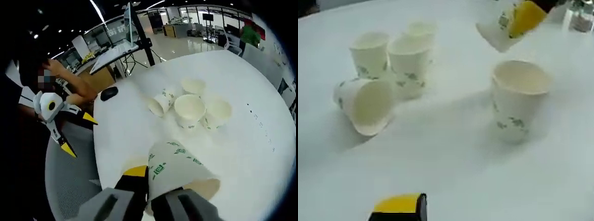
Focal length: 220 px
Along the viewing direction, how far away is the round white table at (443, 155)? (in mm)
264 millimetres.

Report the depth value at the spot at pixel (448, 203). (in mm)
215 millimetres.

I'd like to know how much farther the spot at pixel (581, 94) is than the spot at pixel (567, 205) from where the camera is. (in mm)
159 millimetres.

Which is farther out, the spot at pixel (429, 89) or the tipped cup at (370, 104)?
The spot at pixel (429, 89).

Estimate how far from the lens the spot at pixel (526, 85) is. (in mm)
246 millimetres.

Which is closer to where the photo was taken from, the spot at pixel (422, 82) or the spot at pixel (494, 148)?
The spot at pixel (494, 148).

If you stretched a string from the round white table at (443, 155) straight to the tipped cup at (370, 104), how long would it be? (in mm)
118 millimetres.

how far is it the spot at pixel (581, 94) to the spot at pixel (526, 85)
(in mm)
195 millimetres.

